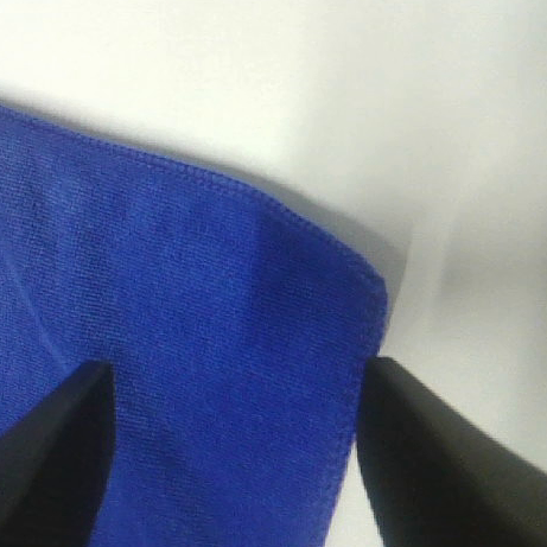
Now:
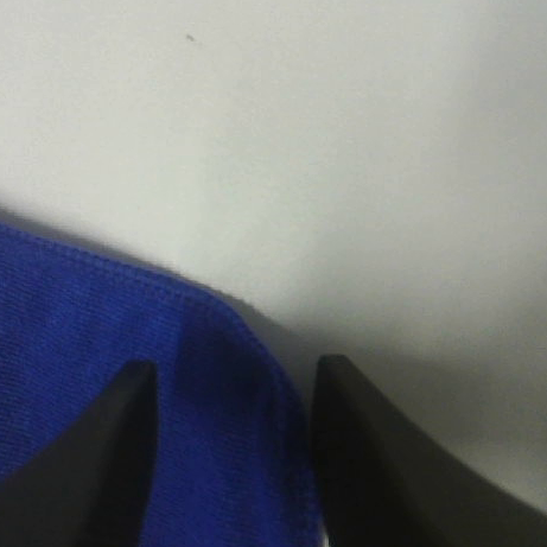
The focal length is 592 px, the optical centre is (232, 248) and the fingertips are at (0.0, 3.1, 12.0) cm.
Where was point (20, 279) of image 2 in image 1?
[103, 181]
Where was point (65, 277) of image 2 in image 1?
[140, 176]
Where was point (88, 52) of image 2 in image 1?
out of view
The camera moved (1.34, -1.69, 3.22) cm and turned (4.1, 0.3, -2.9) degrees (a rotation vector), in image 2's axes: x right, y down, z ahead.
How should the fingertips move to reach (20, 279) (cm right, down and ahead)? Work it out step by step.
Match in image 1: (103, 181)
Lens distortion: small
Without the rotation = (103, 181) rotated by (-4.1, -0.3, 2.9) degrees = (103, 217)
Shift in x = 103 − 20 = 83 px
Pixels from centre = 103 − 232 = -129 px
Depth = (focal length × move right − pixels from centre × move ahead) / shift = (592 × 1.34 − (-129) × 3.22) / 83 = (793.28 − (-415.38)) / 83 = 1208.66 / 83 = 14.6 cm
Right of the camera = (x − centre x) × depth / focal length = (20 − 232) × 14.6 / 592 = -5.2 cm
Down from the camera = (y − centre y) × depth / focal length = (279 − 248) × 14.6 / 592 = 0.8 cm
Offset = (right, down, depth) − fingertips = (-5.2, 0.8, 14.6) − (0.0, 3.1, 12.0) = (-5.2, -2.3, 2.6) cm
Between the fingers? no
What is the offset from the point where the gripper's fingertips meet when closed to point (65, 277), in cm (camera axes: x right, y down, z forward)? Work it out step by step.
Match in image 1: (140, 176)
Lens distortion: small
Without the rotation = (140, 176) rotated by (-4.1, -0.3, 2.9) degrees = (140, 214)
Shift in x = 140 − 65 = 75 px
Pixels from centre = 140 − 232 = -92 px
Depth = (focal length × move right − pixels from centre × move ahead) / shift = (592 × 1.34 − (-92) × 3.22) / 75 = (793.28 − (-296.24)) / 75 = 1089.52 / 75 = 14.5 cm
Right of the camera = (x − centre x) × depth / focal length = (65 − 232) × 14.5 / 592 = -4.1 cm
Down from the camera = (y − centre y) × depth / focal length = (277 − 248) × 14.5 / 592 = 0.7 cm
Offset = (right, down, depth) − fingertips = (-4.1, 0.7, 14.5) − (0.0, 3.1, 12.0) = (-4.1, -2.4, 2.5) cm
Between the fingers? no
